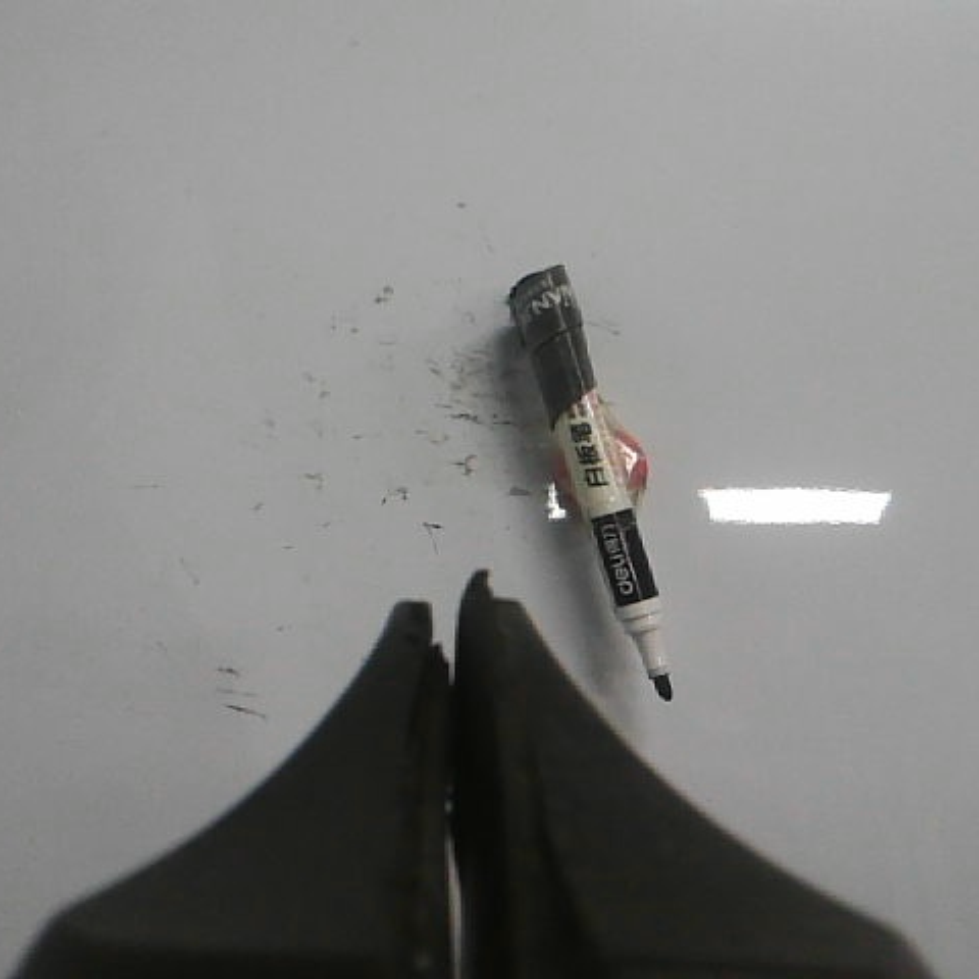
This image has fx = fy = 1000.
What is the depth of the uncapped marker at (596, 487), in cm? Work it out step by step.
True size: about 1.8 cm
Endpoints: (573, 495), (627, 477)
Size in the image = sqrt((627 - 573)^2 + (495 - 477)^2) = 57 px
Depth = focal length * true size / size in the image = 1000 * 1.8 / 57 = 31.6 cm
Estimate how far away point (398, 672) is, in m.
0.105
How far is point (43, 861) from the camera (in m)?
0.326
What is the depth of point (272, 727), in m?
0.328
